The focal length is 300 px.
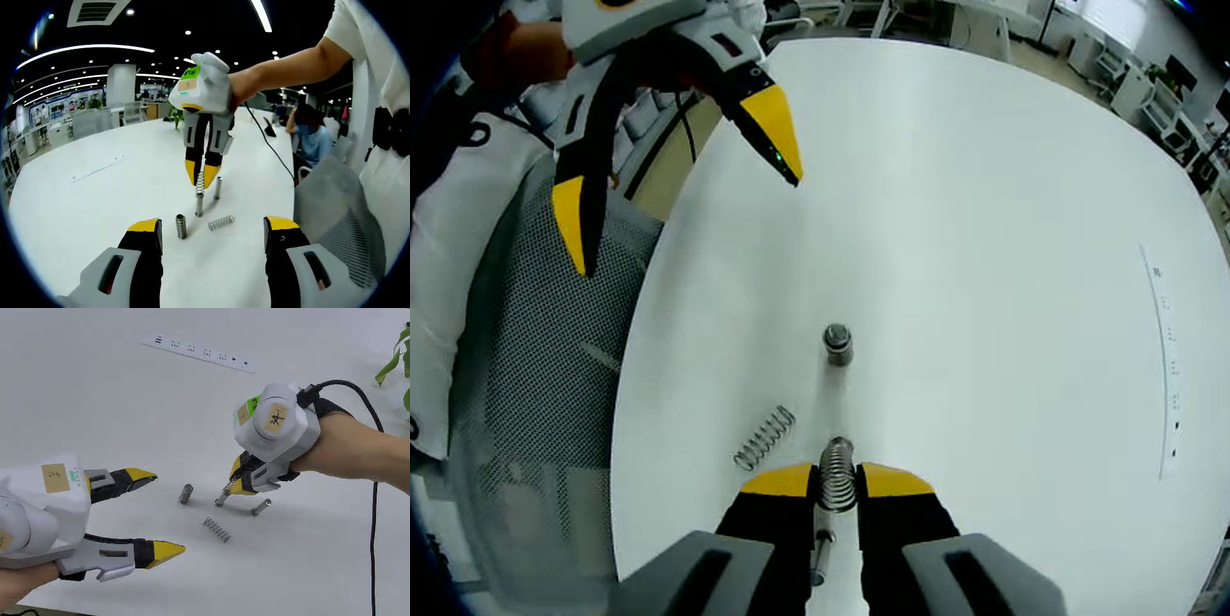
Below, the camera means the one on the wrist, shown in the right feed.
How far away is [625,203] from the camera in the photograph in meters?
0.244

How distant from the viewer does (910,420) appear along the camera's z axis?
18.9cm

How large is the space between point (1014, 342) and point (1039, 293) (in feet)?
0.188

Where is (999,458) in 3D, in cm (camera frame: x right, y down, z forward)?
(13.0, 10.8, 16.9)

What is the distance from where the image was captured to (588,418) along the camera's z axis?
0.217 meters

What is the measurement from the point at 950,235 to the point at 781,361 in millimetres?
174

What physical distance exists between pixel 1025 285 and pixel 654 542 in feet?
1.281

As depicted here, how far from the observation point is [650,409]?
210 mm

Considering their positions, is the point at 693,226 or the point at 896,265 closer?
the point at 896,265

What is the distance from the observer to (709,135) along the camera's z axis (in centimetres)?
149.2

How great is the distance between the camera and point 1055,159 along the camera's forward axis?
266 millimetres

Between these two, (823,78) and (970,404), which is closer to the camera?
(970,404)

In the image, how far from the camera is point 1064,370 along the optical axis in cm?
18.4

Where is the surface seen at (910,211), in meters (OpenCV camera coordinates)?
(0.079, -0.086, 0.248)

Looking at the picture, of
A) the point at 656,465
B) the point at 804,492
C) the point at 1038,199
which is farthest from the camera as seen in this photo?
the point at 1038,199

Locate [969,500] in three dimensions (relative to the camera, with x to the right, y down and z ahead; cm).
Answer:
(10.5, 13.6, 16.2)

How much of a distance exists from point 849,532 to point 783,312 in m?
0.170

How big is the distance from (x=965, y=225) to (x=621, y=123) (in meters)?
1.770

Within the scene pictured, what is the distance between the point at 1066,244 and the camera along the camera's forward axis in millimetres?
222

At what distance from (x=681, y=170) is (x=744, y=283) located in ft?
5.112

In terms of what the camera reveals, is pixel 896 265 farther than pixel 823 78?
No

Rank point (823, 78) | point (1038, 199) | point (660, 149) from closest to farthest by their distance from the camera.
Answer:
point (1038, 199) → point (823, 78) → point (660, 149)

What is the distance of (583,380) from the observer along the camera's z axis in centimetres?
22.1
